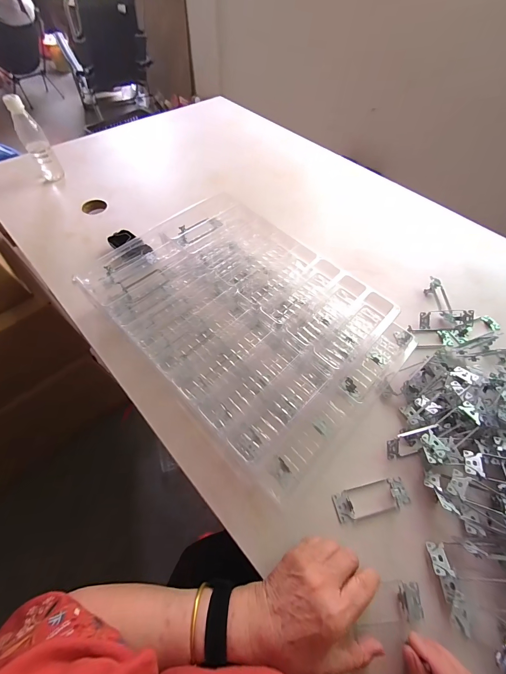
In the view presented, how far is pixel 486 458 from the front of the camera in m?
0.379

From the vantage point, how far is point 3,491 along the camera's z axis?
95.8 centimetres

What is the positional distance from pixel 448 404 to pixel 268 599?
35.4 cm

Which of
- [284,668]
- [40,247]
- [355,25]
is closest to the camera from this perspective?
[284,668]

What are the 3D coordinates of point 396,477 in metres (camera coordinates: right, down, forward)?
(0.205, 0.201, 0.389)

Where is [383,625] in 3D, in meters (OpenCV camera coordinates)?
(0.146, 0.323, 0.304)

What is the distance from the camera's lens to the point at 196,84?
6.603ft

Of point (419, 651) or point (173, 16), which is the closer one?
point (419, 651)

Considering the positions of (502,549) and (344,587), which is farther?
(502,549)

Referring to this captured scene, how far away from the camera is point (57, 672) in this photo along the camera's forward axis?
205 millimetres

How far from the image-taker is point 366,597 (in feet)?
0.908

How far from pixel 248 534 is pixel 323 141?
73.58 inches

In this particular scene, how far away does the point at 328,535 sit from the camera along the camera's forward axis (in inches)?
13.76

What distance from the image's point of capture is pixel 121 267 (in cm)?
47.2

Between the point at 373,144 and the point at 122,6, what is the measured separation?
153.6 centimetres

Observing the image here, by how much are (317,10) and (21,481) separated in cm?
227.3

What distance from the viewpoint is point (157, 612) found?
0.933ft

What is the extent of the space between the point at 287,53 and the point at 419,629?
2.069 meters

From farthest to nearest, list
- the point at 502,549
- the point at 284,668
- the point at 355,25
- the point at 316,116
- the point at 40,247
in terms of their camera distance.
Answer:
the point at 316,116, the point at 355,25, the point at 40,247, the point at 502,549, the point at 284,668

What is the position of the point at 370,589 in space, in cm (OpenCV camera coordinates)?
(12.1, 26.1, 28.1)

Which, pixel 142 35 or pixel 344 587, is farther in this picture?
pixel 142 35

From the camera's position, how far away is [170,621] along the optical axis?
10.99 inches

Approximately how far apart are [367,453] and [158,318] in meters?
0.383
